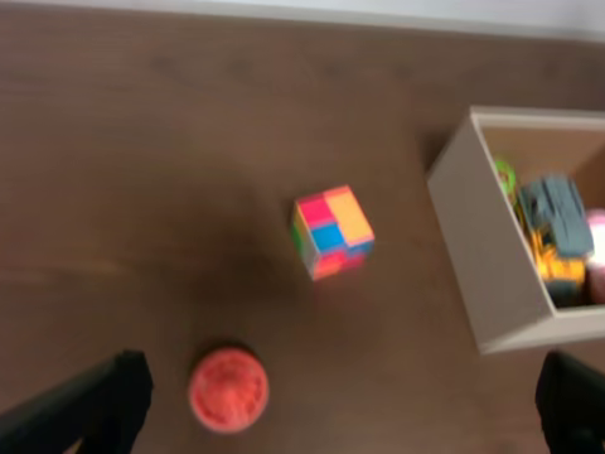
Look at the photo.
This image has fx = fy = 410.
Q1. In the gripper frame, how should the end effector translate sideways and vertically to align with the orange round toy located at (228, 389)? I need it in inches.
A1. 2.9 in to the left and 5.8 in down

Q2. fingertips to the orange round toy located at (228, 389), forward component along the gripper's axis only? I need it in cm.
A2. 12.9 cm

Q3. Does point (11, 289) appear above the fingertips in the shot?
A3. yes

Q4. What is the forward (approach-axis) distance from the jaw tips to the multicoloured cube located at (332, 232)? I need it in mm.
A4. 220 mm

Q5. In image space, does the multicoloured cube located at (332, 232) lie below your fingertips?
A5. no

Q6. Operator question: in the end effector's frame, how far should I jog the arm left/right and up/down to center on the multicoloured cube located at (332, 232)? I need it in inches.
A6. 0.2 in to the left and 2.9 in down

